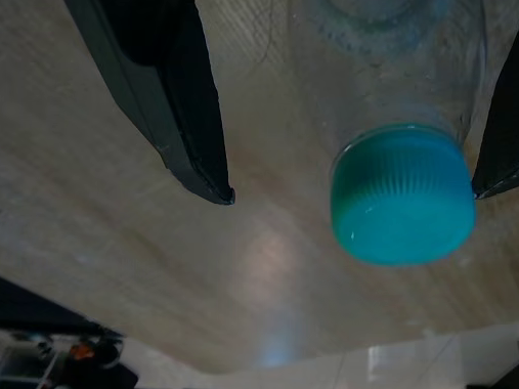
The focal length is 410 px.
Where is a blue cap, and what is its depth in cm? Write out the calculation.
Pixel: (403, 195)
Opposite edges: (331, 201), (471, 188)
Span in the image = sqrt((471 - 331)**2 + (201 - 188)**2) = 141 px
Real span ~ 3.0 cm
Distance from the camera = focal length * real span / span in the image = 410 * 3.0 / 141 = 8.7 cm
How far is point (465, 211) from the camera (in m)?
0.085
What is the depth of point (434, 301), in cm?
53.2
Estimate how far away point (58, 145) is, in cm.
34.9
